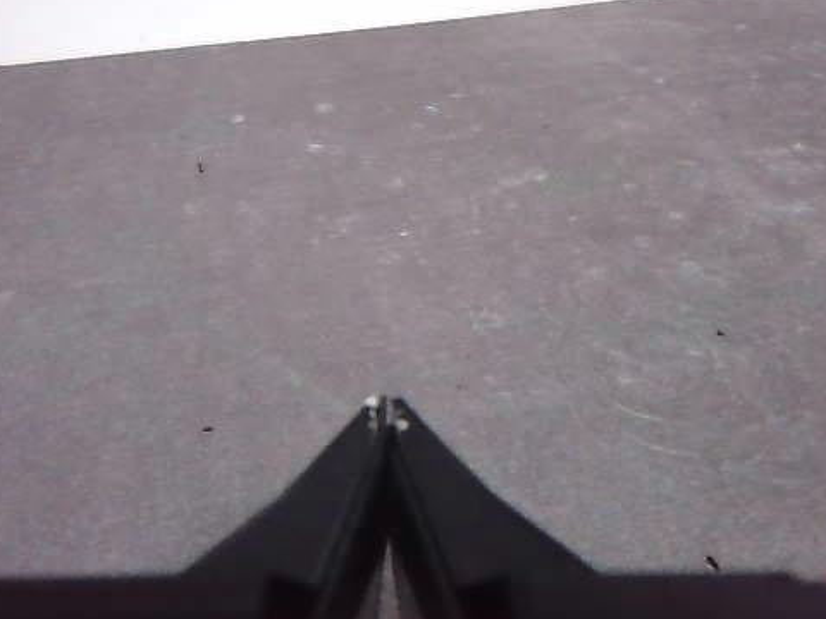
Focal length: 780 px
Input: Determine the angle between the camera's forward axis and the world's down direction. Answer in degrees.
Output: 54 deg
